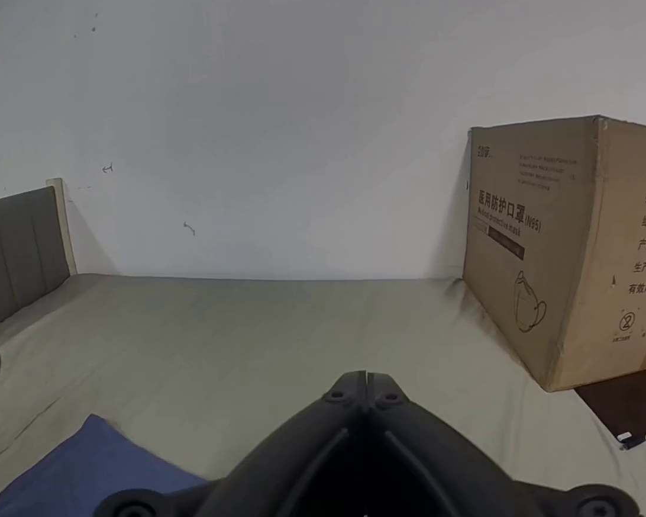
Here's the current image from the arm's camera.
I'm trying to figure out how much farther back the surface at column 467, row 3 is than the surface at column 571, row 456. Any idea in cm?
43.5
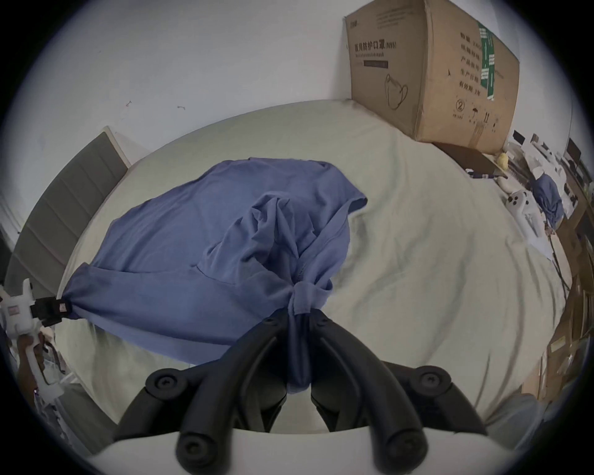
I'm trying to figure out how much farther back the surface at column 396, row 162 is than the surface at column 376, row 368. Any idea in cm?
25.3
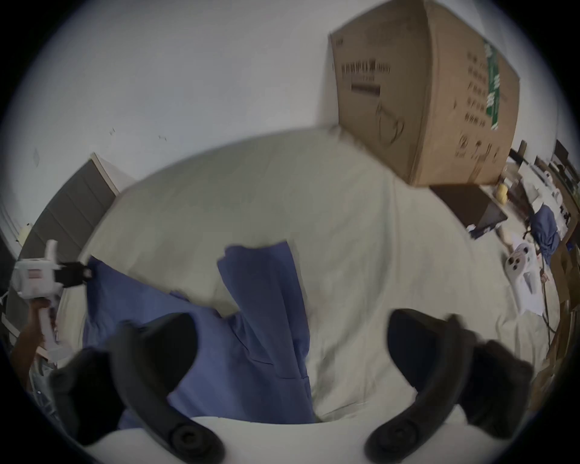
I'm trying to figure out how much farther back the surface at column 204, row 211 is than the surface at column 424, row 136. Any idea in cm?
14.1
